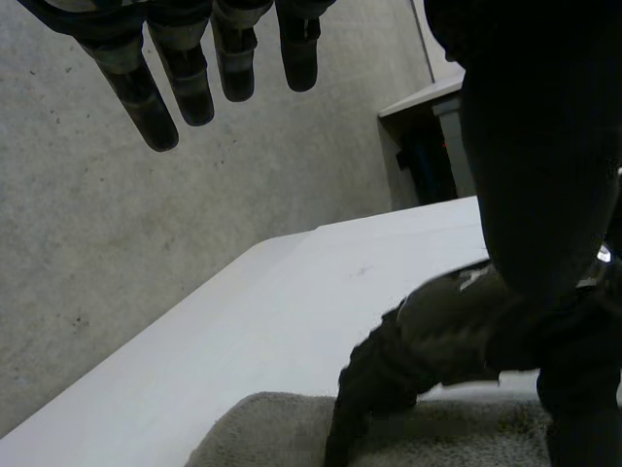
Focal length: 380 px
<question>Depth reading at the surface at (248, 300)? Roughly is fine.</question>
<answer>It's about 24 inches away.</answer>
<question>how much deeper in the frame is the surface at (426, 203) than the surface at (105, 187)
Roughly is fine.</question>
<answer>Roughly 51 inches farther from the camera.</answer>
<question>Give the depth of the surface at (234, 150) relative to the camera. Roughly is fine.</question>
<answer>About 36 inches.</answer>
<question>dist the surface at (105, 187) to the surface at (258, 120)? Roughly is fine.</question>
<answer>Close to 19 inches.</answer>
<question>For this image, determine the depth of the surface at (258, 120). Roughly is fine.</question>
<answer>Its depth is about 40 inches.</answer>
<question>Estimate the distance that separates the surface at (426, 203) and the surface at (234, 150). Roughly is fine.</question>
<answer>50 inches or so.</answer>
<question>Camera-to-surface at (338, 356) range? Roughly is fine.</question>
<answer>Approximately 15 inches.</answer>
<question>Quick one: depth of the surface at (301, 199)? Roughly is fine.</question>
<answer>That's 44 inches.</answer>
